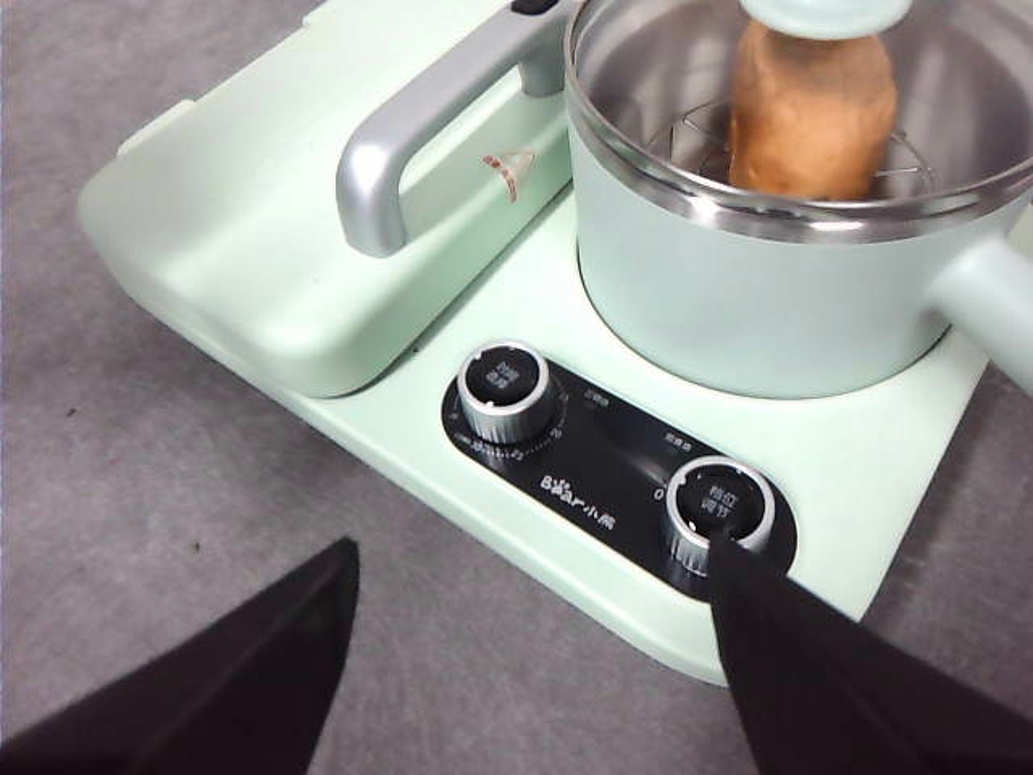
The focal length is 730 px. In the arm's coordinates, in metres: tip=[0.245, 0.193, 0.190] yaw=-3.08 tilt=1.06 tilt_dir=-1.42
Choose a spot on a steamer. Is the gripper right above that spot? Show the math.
Steamer: pixel (759, 309)
Going straight down, the gripper lands at: (601, 772)
Gap right in the picture ≈ 0.063 m
Gap up in the picture ≈ 0.106 m
Picture right, in the arm's axes = (cos(yaw), sin(yaw)) = (cos(-3.08), sin(-3.08)) = (-0.998, -0.062)
Picture up, in the arm's axes = (-sin(yaw), cos(yaw)) = (0.062, -0.998)
Move = gap right × picture right + gap up × picture up = 0.063 × (-0.998, -0.062) + 0.106 × (0.062, -0.998) = (-0.056, -0.110) m
Goal = tip + move = (0.245, 0.193) + (-0.056, -0.110) = (0.189, 0.083) m
Distance to move = √((-0.056)² + (-0.110)²) = 0.123 m
Lined up (within 0.02 m)? 0.123 ≥ 0.02, so no
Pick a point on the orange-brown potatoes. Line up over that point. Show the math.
Orange-brown potatoes: pixel (807, 105)
Going straight down, the gripper lands at: (601, 772)
Gap right in the picture ≈ 0.085 m
Gap up in the picture ≈ 0.163 m
Picture right, in the arm's axes = (cos(yaw), sin(yaw)) = (cos(-3.08), sin(-3.08)) = (-0.998, -0.062)
Picture up, in the arm's axes = (-sin(yaw), cos(yaw)) = (0.062, -0.998)
Move = gap right × picture right + gap up × picture up = 0.085 × (-0.998, -0.062) + 0.163 × (0.062, -0.998) = (-0.075, -0.168) m
Goal = tip + move = (0.245, 0.193) + (-0.075, -0.168) = (0.170, 0.025) m
Distance to move = √((-0.075)² + (-0.168)²) = 0.184 m
Already lined up (within 0.02 m)? 0.184 ≥ 0.02, so no
